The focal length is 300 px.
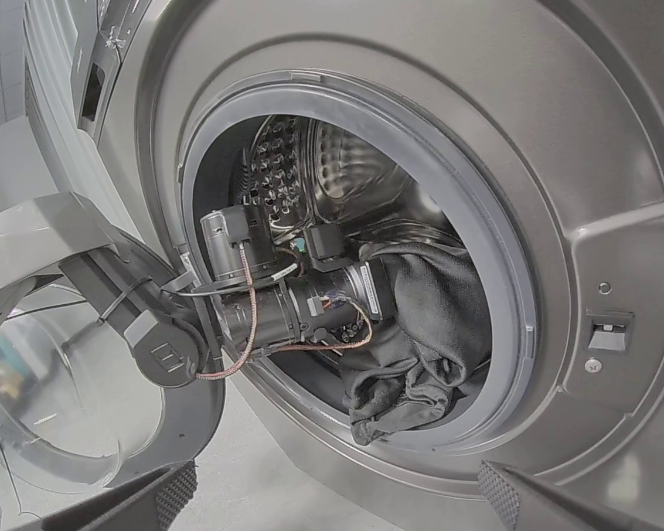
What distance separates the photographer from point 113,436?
0.347 m

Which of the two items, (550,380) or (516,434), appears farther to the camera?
(516,434)

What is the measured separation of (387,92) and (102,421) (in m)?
0.507

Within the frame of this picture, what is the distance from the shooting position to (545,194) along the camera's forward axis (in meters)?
0.104

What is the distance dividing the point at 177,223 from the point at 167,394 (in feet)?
0.751

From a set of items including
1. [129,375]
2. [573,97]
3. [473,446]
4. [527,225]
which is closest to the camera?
[573,97]

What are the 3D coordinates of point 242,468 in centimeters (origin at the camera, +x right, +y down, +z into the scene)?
(-22.8, 50.1, 63.9)

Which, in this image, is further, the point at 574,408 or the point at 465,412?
the point at 465,412

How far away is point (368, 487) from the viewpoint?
0.365 metres

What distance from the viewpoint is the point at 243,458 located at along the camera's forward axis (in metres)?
0.672

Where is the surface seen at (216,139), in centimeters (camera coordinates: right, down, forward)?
(-7.8, -8.8, 19.8)

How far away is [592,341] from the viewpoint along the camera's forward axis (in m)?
0.110

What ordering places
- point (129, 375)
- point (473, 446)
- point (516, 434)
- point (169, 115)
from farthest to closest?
point (129, 375), point (169, 115), point (473, 446), point (516, 434)

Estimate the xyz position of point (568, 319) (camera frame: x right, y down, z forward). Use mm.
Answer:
(107, 21, 115)

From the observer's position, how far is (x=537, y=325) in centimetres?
12.3

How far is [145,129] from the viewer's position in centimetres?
25.3

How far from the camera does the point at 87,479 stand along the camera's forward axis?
300mm

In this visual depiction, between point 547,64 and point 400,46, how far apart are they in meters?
0.056

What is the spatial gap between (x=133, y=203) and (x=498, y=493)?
0.446m

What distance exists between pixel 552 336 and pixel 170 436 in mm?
479

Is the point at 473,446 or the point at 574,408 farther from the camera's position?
the point at 473,446

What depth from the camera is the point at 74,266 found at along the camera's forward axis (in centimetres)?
19.3

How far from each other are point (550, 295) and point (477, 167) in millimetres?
64
